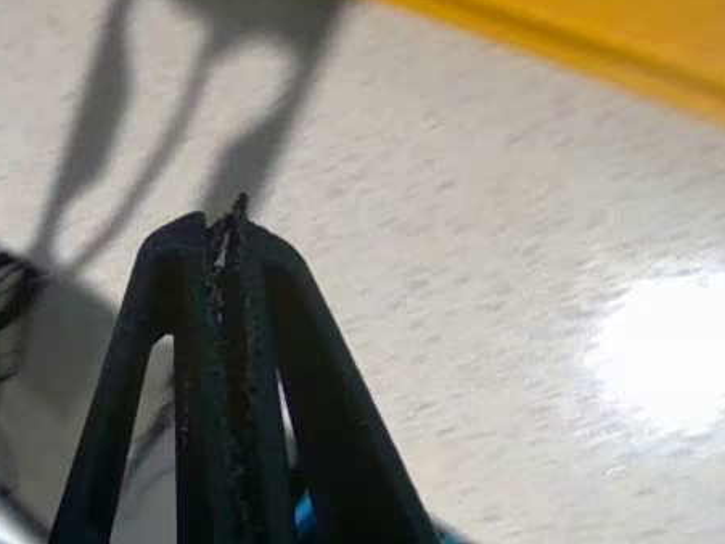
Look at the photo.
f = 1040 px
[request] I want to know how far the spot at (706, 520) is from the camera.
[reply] Around 37 cm.
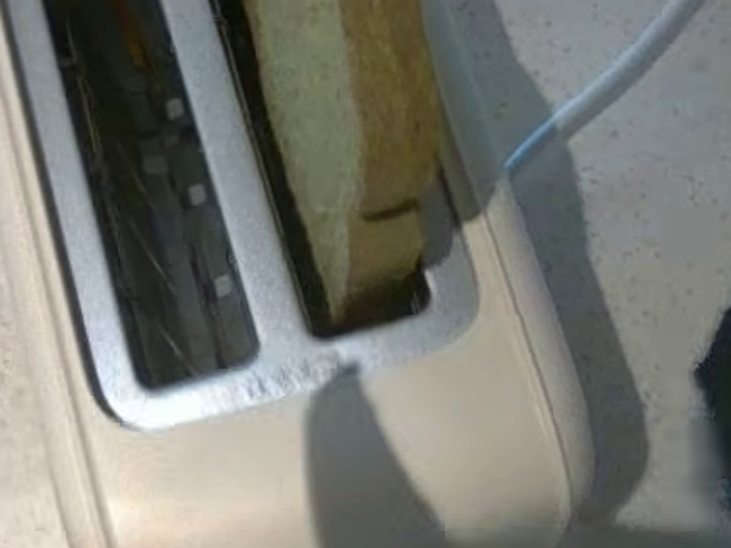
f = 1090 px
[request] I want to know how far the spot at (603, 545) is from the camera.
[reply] Around 40 cm.
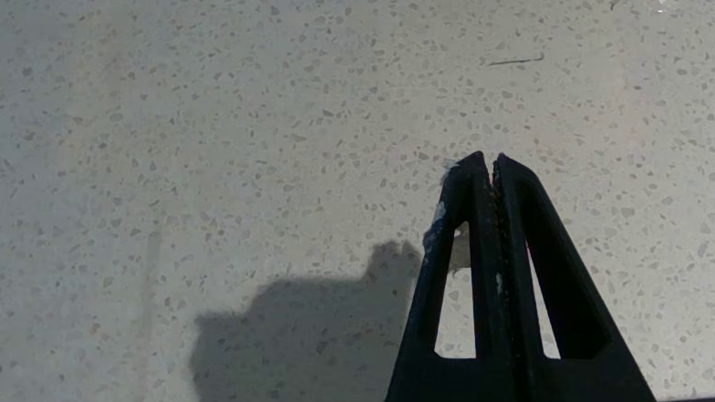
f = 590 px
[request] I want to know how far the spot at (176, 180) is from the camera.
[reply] Around 26 cm.
